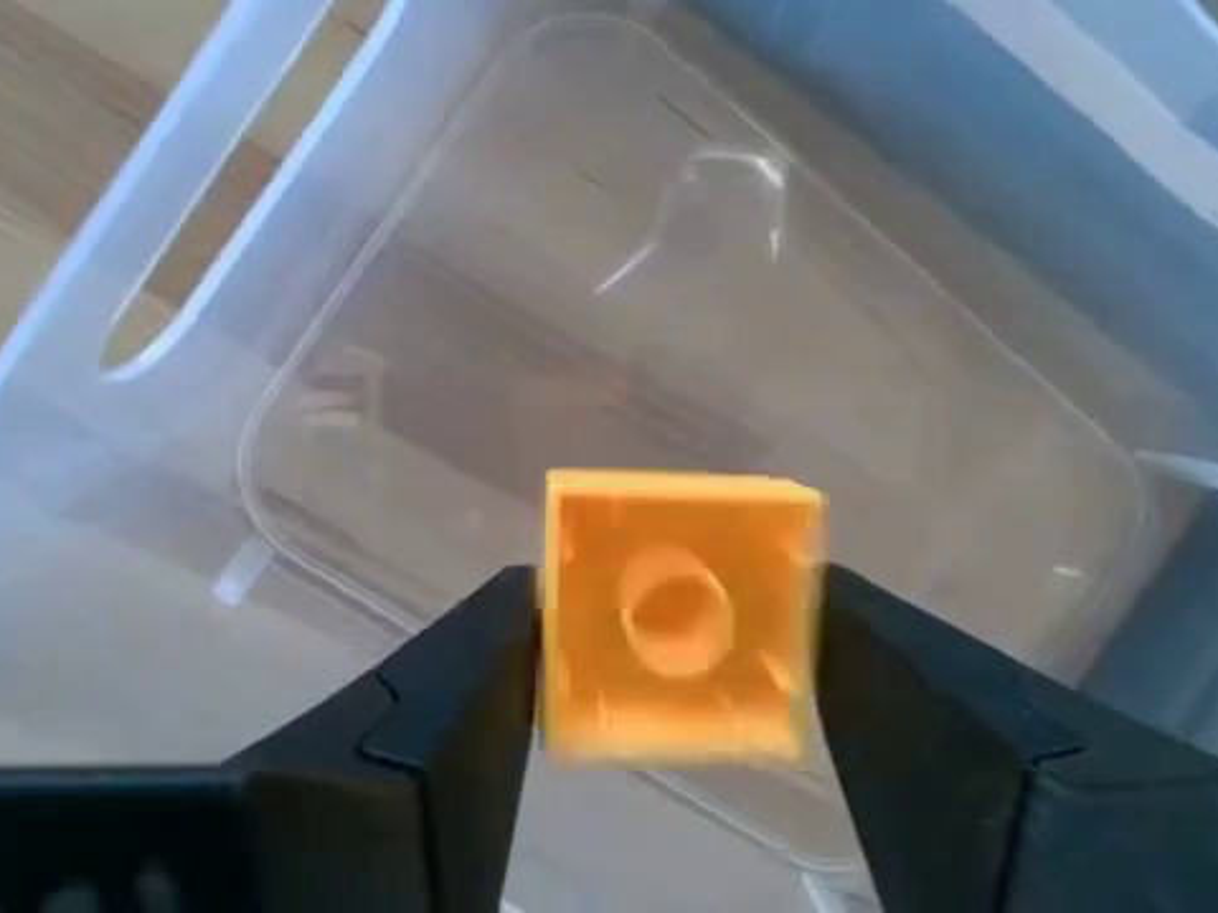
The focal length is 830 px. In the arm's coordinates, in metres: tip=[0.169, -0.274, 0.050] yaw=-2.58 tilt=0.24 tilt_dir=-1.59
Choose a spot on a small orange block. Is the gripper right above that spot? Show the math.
Small orange block: pixel (683, 549)
Spot straight below the gripper: (681, 600)
Offset right in the picture: about -0.003 m
Offset up in the picture: about 0.010 m
Picture right, in the arm's axes = (cos(yaw), sin(yaw)) = (cos(-2.58), sin(-2.58)) = (-0.846, -0.533)
Picture up, in the arm's axes = (-sin(yaw), cos(yaw)) = (0.533, -0.846)
Move = offset right * picture right + offset up * picture up = -0.003 * (-0.846, -0.533) + 0.010 * (0.533, -0.846) = (0.008, -0.007) m
New position = tip + move = (0.169, -0.274) + (0.008, -0.007) = (0.177, -0.281) m
Length of the move = sqrt(0.008^2 + (-0.007)^2) = 0.011 m
Lined up (within 0.02 m)? 0.011 < 0.02, so yes
